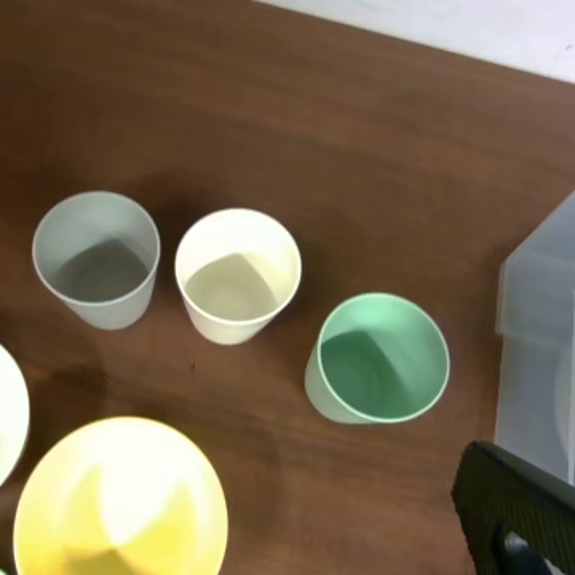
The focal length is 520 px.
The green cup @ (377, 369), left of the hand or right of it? right
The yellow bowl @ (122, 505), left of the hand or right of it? left
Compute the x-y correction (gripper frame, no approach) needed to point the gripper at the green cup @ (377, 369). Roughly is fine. 12 centimetres right; 14 centimetres down
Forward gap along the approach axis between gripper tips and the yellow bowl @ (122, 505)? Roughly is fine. 17 centimetres
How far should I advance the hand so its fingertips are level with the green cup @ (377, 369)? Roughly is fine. 24 centimetres
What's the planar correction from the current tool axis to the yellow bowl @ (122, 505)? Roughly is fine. 6 centimetres left; 20 centimetres down
